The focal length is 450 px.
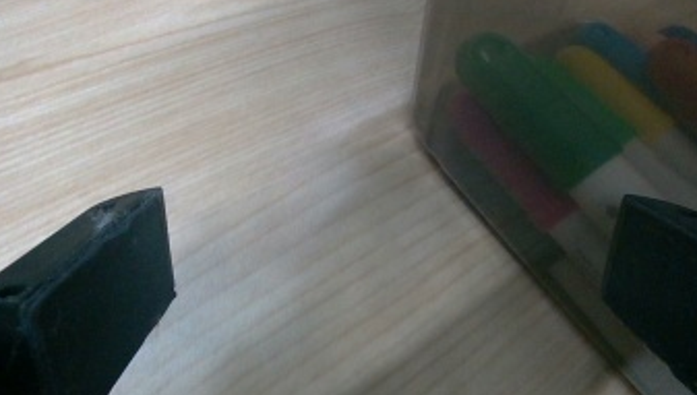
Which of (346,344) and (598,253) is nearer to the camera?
(598,253)

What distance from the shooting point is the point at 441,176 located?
6.29 inches

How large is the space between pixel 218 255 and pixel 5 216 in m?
0.069

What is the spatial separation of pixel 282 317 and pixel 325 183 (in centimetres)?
4.8

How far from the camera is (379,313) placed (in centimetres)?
13.4

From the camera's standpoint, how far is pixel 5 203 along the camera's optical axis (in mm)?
141

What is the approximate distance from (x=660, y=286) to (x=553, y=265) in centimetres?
5.5

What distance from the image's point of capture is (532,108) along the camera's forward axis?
0.394ft

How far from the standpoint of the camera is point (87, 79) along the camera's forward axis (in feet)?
0.553

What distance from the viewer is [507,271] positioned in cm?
14.4

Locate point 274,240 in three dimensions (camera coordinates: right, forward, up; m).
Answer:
(-0.024, 0.143, -0.014)

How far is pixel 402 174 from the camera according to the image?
159 millimetres

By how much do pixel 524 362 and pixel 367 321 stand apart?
0.154 feet

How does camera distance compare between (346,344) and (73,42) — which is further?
(73,42)

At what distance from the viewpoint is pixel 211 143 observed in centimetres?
15.9

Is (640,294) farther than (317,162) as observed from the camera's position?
No

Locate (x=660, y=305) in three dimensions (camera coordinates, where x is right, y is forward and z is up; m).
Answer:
(0.055, 0.078, -0.019)
